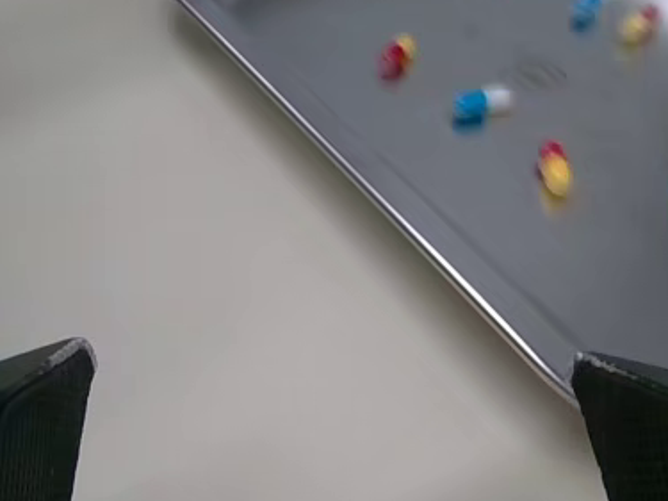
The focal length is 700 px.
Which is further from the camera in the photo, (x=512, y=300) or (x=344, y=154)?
(x=344, y=154)

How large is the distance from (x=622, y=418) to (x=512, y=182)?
5.86 inches

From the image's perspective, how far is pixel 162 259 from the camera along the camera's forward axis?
21.3 cm

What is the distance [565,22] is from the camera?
300 mm

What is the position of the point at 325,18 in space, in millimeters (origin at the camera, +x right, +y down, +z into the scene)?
(-5, -99, 310)

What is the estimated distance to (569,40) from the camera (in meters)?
0.290

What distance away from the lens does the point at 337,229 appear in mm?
218

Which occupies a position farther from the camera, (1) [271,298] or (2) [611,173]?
(2) [611,173]

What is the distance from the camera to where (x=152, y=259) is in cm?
21.3

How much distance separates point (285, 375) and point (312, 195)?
0.234 ft

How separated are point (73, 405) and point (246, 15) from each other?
0.844ft

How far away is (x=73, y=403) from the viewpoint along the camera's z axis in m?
0.090

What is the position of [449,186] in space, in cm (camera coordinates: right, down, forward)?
(3.7, -2.0, 23.0)

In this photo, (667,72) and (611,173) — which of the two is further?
(667,72)

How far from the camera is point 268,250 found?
21.3 cm

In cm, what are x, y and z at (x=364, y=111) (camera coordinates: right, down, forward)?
(1.0, -5.0, 26.2)

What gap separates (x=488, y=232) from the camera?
21.5cm

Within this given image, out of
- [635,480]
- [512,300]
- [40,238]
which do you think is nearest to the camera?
[635,480]

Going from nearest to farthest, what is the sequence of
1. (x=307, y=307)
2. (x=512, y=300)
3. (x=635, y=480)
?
(x=635, y=480) → (x=512, y=300) → (x=307, y=307)

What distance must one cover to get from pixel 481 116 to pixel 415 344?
0.346ft

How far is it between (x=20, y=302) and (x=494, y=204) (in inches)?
5.88

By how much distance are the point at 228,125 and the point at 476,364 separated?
0.437ft

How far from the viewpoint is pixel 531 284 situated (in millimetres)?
199
